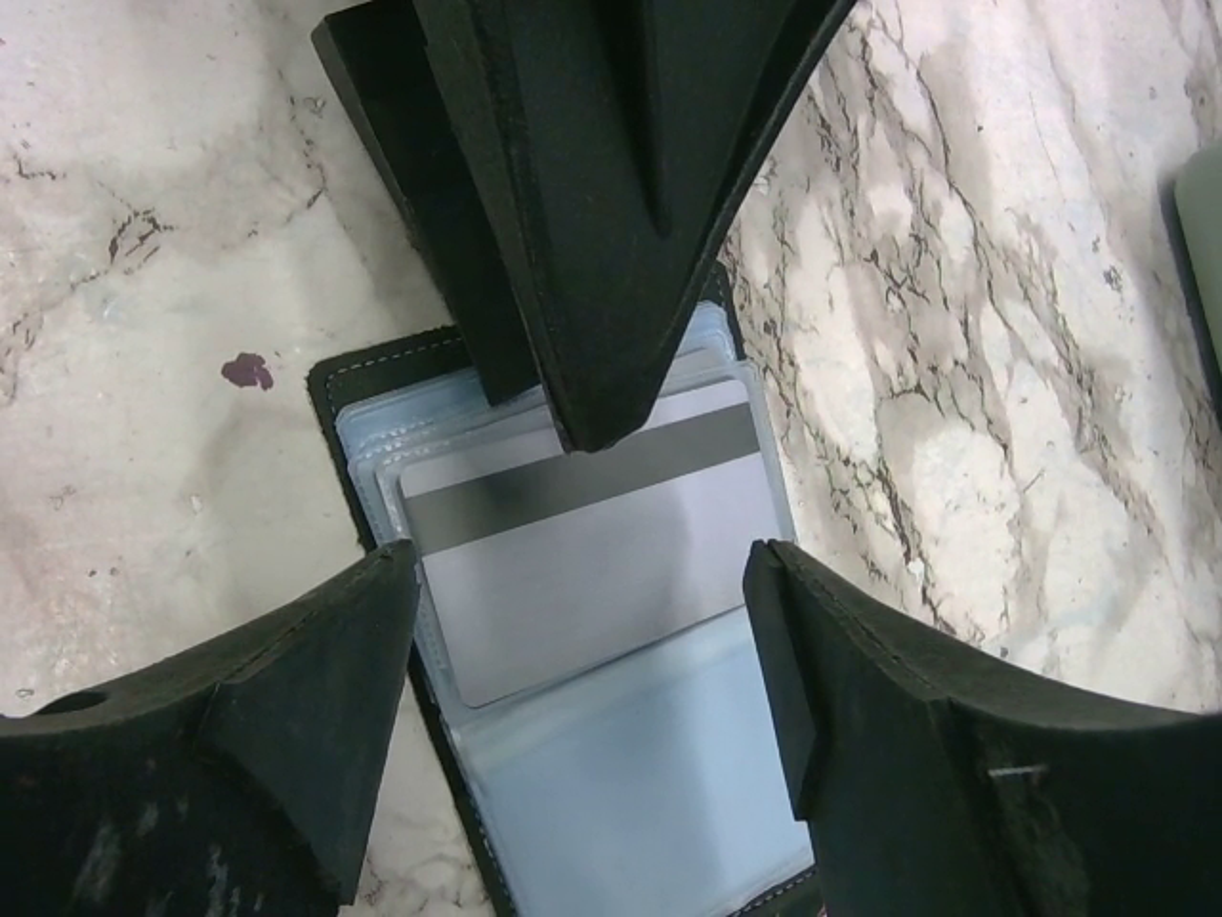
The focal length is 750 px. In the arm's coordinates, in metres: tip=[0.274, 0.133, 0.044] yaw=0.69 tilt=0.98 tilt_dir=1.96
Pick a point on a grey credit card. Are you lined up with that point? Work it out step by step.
Grey credit card: at (566, 562)
Where the gripper would land if lowered straight down: (554, 555)
Offset right in the image ~ 0.003 m
Offset up in the image ~ -0.001 m
Image right, in the arm's axes = (cos(yaw), sin(yaw)) = (cos(0.69), sin(0.69)) = (0.771, 0.637)
Image up, in the arm's axes = (-sin(yaw), cos(yaw)) = (-0.637, 0.771)
Move = offset right * image right + offset up * image up = 0.003 * (0.771, 0.637) + (-0.001) * (-0.637, 0.771) = (0.003, 0.001) m
Target = tip + move = (0.274, 0.133) + (0.003, 0.001) = (0.277, 0.134) m
Distance to move = sqrt(0.003**2 + 0.001**2) = 0.003 m
Lined up (within 0.02 m)? 0.003 < 0.02, so yes
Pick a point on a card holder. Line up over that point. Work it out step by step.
Card holder: at (613, 768)
Where the gripper would land if lowered straight down: (554, 555)
Offset right in the image ~ 0.015 m
Offset up in the image ~ -0.050 m
Image right, in the arm's axes = (cos(yaw), sin(yaw)) = (cos(0.69), sin(0.69)) = (0.771, 0.637)
Image up, in the arm's axes = (-sin(yaw), cos(yaw)) = (-0.637, 0.771)
Move = offset right * image right + offset up * image up = 0.015 * (0.771, 0.637) + (-0.050) * (-0.637, 0.771) = (0.043, -0.029) m
Target = tip + move = (0.274, 0.133) + (0.043, -0.029) = (0.317, 0.104) m
Distance to move = sqrt(0.043**2 + (-0.029)**2) = 0.052 m
Lined up to begin with (within 0.02 m)? 0.052 >= 0.02, so no
